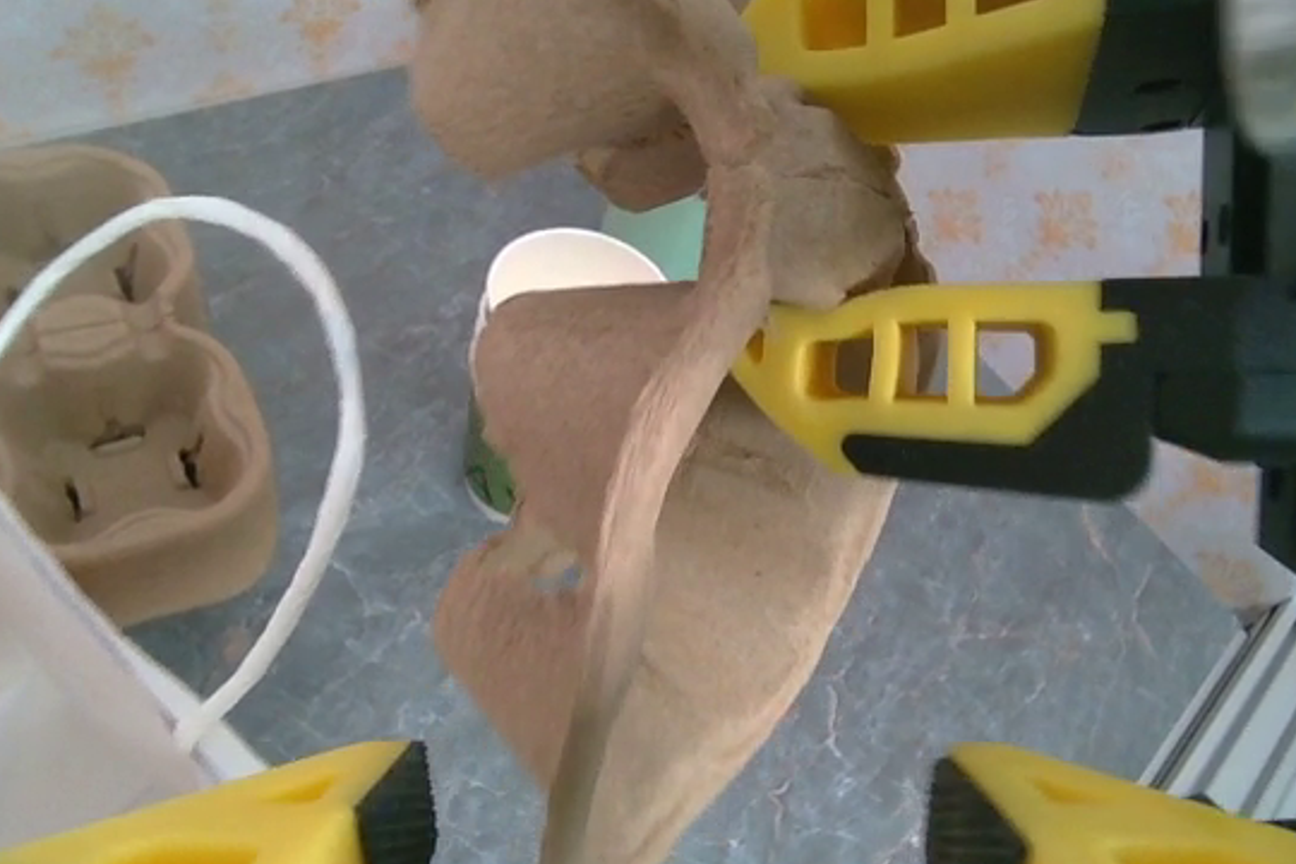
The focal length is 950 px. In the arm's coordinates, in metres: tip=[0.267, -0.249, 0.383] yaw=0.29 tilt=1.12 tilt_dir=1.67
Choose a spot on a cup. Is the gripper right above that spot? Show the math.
Cup: pixel (565, 255)
Spot straight below the gripper: below the image
Error right in the image ≈ 0.024 m
Error up in the image ≈ 0.297 m
Image right, in the arm's axes = (cos(yaw), sin(yaw)) = (cos(0.29), sin(0.29)) = (0.958, 0.286)
Image up, in the arm's axes = (-sin(yaw), cos(yaw)) = (-0.286, 0.958)
Move = error right × image right + error up × image up = 0.024 × (0.958, 0.286) + 0.297 × (-0.286, 0.958) = (-0.062, 0.291) m
Target = tip + move = (0.267, -0.249) + (-0.062, 0.291) = (0.205, 0.042) m
Distance to move = √((-0.062)² + 0.291²) = 0.298 m
Lined up (within 0.02 m)? 0.298 ≥ 0.02, so no
